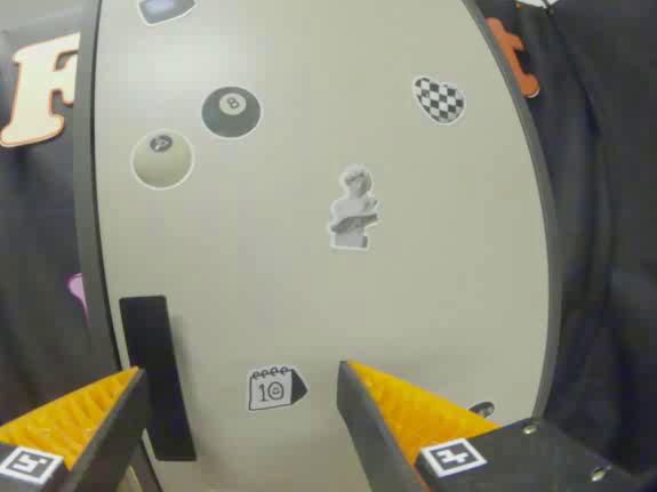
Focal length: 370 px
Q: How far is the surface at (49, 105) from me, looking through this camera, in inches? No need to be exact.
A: 24 inches or so.
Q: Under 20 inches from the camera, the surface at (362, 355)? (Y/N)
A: Y
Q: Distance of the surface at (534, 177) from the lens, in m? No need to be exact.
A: Close to 0.29 metres.
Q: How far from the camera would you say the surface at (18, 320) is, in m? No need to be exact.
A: The depth is 0.59 metres.
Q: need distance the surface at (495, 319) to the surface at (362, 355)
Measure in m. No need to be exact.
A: Around 0.11 metres, point to point.
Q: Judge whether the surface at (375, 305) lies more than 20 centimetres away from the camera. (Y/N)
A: Y
